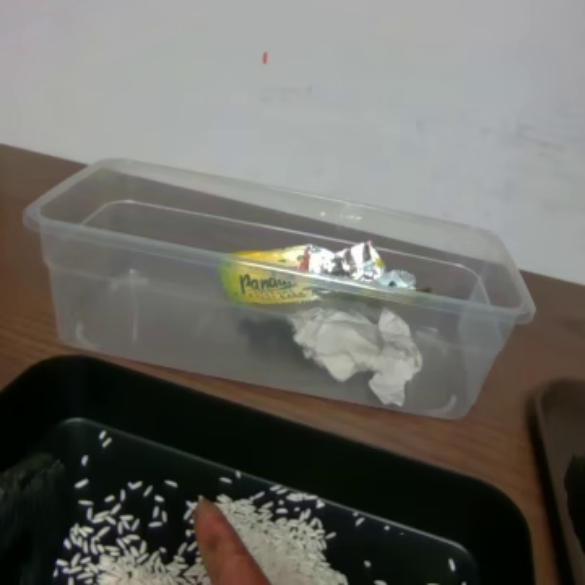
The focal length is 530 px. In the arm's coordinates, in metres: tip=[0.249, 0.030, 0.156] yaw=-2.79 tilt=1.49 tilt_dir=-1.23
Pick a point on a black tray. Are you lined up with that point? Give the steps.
Black tray: at (190, 439)
Where the gripper would land, going straight down: below the picture
Offset right in the picture ≈ -0.042 m
Offset up in the picture ≈ 0.149 m
Picture right, in the arm's axes = (cos(yaw), sin(yaw)) = (cos(-2.79), sin(-2.79)) = (-0.939, -0.344)
Picture up, in the arm's axes = (-sin(yaw), cos(yaw)) = (0.344, -0.939)
Move = offset right × picture right + offset up × picture up = -0.042 × (-0.939, -0.344) + 0.149 × (0.344, -0.939) = (0.091, -0.125) m
Goal = tip + move = (0.249, 0.030) + (0.091, -0.125) = (0.340, -0.095) m
Length of the move = √(0.091² + (-0.125)²) = 0.155 m
Lined up (within 0.02 m)? 0.155 ≥ 0.02, so no
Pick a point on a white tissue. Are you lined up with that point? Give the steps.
White tissue: at (353, 346)
Where the gripper would land, going straight down: below the picture
Offset right in the picture ≈ 0.045 m
Offset up in the picture ≈ 0.203 m
Picture right, in the arm's axes = (cos(yaw), sin(yaw)) = (cos(-2.79), sin(-2.79)) = (-0.939, -0.344)
Picture up, in the arm's axes = (-sin(yaw), cos(yaw)) = (0.344, -0.939)
Move = offset right × picture right + offset up × picture up = 0.045 × (-0.939, -0.344) + 0.203 × (0.344, -0.939) = (0.028, -0.206) m
Goal = tip + move = (0.249, 0.030) + (0.028, -0.206) = (0.277, -0.176) m
Length of the move = √(0.028² + (-0.206)²) = 0.208 m
Lined up (within 0.02 m)? 0.208 ≥ 0.02, so no
